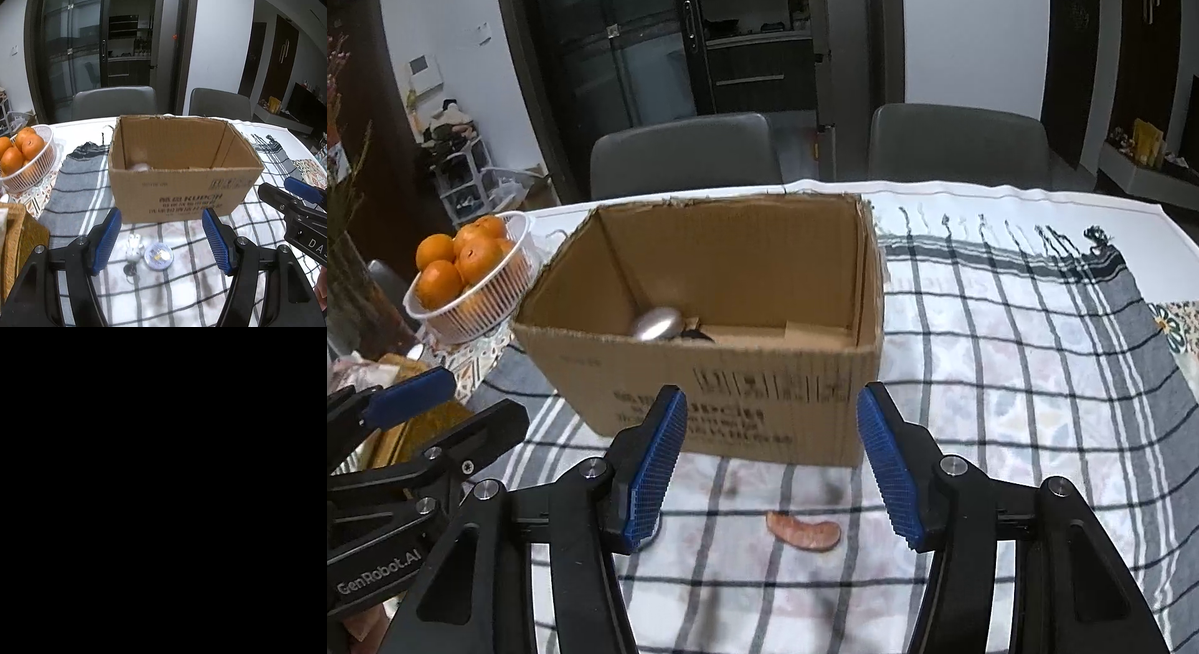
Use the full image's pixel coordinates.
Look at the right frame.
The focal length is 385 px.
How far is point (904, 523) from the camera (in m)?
0.068
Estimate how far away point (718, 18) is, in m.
2.811
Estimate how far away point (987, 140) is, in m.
0.569
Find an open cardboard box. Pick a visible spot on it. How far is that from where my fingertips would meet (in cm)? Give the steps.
Where the fingertips would meet: at (773, 399), depth: about 12.9 cm
Open cardboard box: at (741, 400), depth: about 20.8 cm
Forward = object depth - fingertip depth = 20.8 - 12.9 = 7.9 cm
Right of the fingertips: about -1.7 cm
Down from the fingertips: about 2.3 cm
Total distance = sqrt(forward^2 + right^2 + down^2) = sqrt(7.9^2 + (-1.7)^2 + 2.3^2) = 8.4 cm
